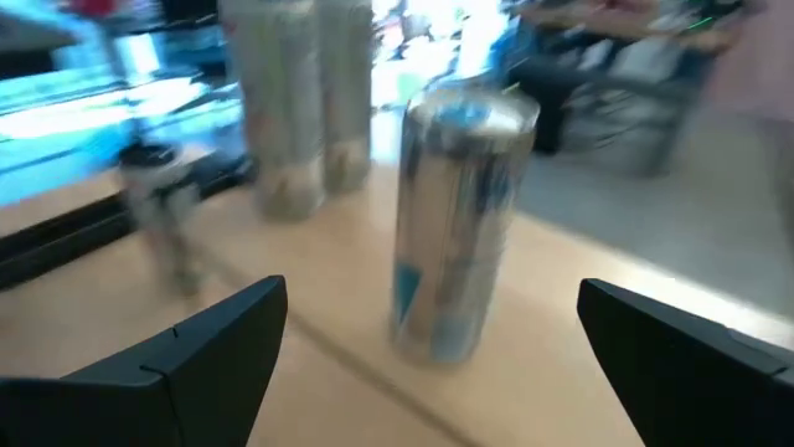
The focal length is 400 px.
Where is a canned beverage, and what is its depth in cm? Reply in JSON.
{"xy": [467, 126], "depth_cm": 14.4}
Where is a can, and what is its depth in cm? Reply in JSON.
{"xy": [271, 30], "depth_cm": 23.2}
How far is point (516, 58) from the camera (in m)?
2.795
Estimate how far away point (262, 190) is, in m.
0.297
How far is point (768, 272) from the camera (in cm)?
189.0
